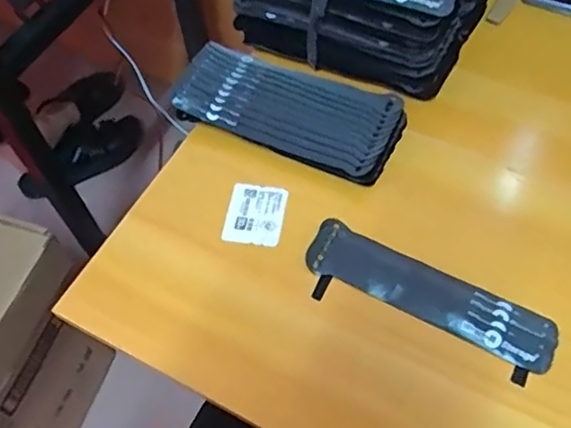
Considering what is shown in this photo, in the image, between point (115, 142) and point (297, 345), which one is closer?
point (297, 345)

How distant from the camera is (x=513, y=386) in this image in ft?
1.398

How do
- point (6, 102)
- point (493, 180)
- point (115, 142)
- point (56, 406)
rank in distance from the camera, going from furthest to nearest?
1. point (115, 142)
2. point (6, 102)
3. point (56, 406)
4. point (493, 180)

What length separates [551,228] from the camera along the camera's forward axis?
509mm

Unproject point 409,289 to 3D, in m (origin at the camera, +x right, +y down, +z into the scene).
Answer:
(0.100, 0.061, 0.470)

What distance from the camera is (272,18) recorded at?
0.566 m

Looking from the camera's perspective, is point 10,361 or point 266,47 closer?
point 266,47

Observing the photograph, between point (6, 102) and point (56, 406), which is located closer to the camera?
point (56, 406)

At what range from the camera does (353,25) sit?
52.2 cm

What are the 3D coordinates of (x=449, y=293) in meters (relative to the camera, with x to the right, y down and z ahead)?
(0.130, 0.063, 0.464)

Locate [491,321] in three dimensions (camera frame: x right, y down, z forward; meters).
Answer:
(0.157, 0.082, 0.447)

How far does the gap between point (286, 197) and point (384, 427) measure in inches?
8.18

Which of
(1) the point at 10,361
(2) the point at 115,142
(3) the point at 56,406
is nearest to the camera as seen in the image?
(1) the point at 10,361

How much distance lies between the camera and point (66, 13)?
66.7 centimetres

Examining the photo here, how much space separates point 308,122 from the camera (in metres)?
0.536

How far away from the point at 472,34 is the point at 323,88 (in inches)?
7.41

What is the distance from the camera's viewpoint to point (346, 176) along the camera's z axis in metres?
0.510

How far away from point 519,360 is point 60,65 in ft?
3.424

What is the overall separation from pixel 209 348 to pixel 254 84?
0.817 ft

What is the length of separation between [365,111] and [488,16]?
21.3 centimetres

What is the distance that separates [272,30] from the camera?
582mm

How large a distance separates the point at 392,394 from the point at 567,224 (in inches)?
8.75

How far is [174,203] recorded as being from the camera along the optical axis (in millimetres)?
515
